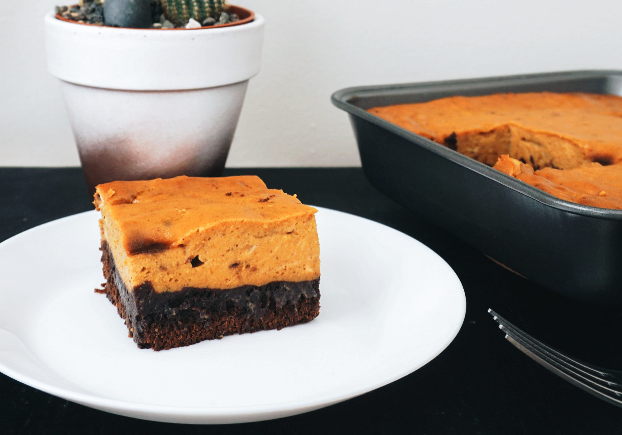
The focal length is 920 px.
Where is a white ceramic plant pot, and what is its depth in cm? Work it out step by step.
Position in the image: (153, 95)
Edge pixels: (65, 97), (244, 93)
Size in the image = √((244 - 65)² + (97 - 93)²) = 179 px
Real size ≈ 8.0 cm
Distance = focal length · real size / size in the image = 920 · 8.0 / 179 = 41.1 cm
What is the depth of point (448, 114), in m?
0.458
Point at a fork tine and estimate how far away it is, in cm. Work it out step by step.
Position in the image: (553, 351)
Edge pixels: (488, 312), (615, 383)
Size in the image = √((615 - 488)² + (383 - 312)²) = 145 px
Real size ≈ 4.9 cm
Distance = focal length · real size / size in the image = 920 · 4.9 / 145 = 31.1 cm
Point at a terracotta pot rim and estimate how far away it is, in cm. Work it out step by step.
Position in the image: (227, 25)
Edge pixels: (58, 19), (253, 19)
Size in the image = 253 - 58 = 195 px
Real size ≈ 9.5 cm
Distance = focal length · real size / size in the image = 920 · 9.5 / 195 = 44.8 cm
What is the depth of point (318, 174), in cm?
51.7
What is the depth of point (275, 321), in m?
0.354
